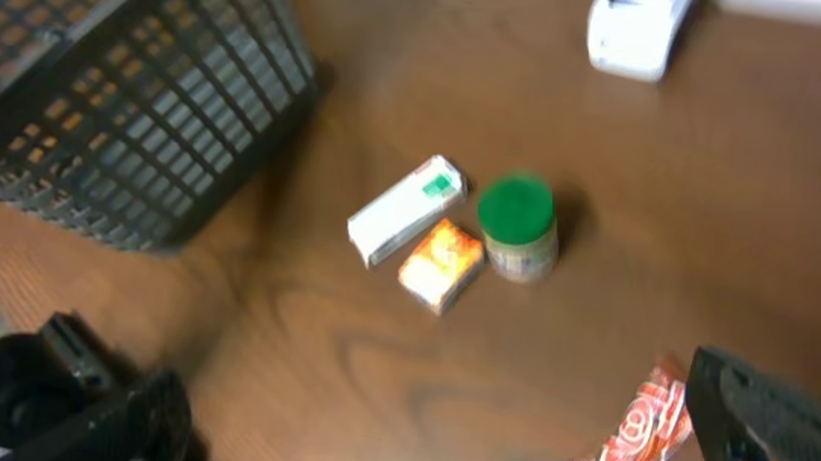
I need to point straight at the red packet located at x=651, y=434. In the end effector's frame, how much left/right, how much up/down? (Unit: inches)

6.3 inches to the right; 8.5 inches down

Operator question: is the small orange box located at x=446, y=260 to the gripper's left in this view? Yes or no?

no

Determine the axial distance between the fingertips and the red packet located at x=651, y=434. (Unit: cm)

18.5 centimetres

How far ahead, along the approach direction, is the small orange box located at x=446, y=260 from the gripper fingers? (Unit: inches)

13.5 inches

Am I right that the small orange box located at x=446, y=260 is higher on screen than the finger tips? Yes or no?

yes

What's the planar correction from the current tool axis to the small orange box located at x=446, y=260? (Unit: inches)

0.7 inches to the right; 6.4 inches down

